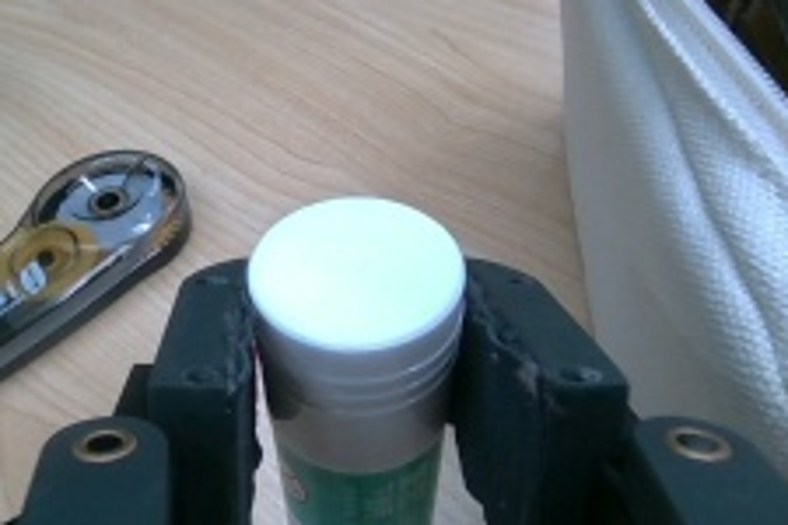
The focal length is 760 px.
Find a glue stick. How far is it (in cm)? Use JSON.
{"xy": [358, 264], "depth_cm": 8.9}
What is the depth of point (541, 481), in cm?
7.4
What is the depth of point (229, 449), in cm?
7.4
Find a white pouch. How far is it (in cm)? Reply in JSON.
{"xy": [765, 334], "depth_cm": 8.7}
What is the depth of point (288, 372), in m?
0.086
